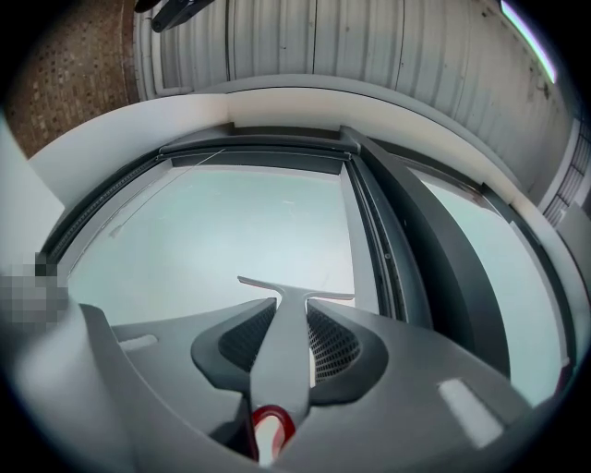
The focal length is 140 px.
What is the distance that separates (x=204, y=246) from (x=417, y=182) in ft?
1.293

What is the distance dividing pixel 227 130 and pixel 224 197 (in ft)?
3.298

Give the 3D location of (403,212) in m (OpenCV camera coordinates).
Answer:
(0.158, -0.029, 0.170)

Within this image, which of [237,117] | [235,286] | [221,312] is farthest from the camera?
[237,117]

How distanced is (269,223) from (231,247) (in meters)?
0.090

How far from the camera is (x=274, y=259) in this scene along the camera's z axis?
0.737 feet

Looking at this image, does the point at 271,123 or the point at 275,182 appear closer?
the point at 275,182

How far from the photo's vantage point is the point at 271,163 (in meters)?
0.452

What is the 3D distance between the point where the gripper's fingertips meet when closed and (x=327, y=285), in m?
0.108

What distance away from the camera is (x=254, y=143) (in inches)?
15.31

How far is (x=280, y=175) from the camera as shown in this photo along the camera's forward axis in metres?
0.437

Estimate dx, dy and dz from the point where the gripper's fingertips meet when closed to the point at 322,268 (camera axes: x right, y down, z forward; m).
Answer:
(0.054, 0.003, 0.108)

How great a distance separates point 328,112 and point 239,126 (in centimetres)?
73.5

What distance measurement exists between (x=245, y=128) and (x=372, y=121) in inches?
40.14

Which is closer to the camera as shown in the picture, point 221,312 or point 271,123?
point 221,312

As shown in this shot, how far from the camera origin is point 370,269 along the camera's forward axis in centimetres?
16.2

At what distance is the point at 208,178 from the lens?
0.423 m

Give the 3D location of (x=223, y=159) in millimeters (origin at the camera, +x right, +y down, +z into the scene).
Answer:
(-258, -275, 453)

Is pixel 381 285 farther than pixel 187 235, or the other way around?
pixel 187 235

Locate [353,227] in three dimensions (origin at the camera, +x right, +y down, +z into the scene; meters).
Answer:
(0.113, -0.010, 0.251)

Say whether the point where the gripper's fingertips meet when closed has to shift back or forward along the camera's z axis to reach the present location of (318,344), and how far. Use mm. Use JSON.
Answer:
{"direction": "back", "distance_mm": 20}

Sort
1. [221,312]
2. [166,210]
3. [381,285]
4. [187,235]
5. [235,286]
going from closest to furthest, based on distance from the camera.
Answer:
[221,312] → [381,285] → [235,286] → [187,235] → [166,210]

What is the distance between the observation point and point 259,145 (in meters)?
0.389

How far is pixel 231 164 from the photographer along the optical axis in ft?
1.565

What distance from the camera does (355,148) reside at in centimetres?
36.0

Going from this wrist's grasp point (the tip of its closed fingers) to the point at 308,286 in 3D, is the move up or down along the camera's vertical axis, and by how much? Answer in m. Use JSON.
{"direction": "down", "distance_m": 0.025}
